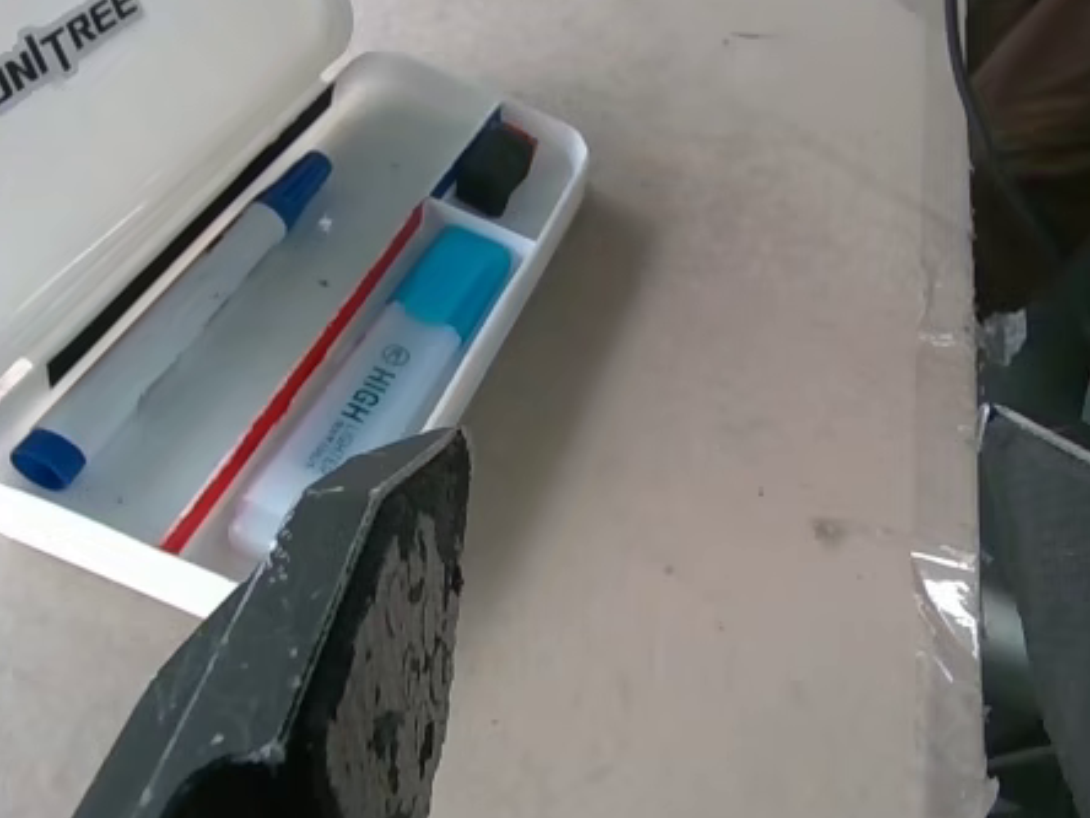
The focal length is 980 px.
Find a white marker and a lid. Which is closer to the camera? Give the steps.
White marker: pixel (92, 411), depth ≈ 21.2 cm
Lid: pixel (457, 276), depth ≈ 26.9 cm
Comparison: 21.2 < 26.9
Answer: white marker
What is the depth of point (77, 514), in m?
0.19
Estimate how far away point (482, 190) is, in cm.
29.5
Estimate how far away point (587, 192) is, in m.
0.33
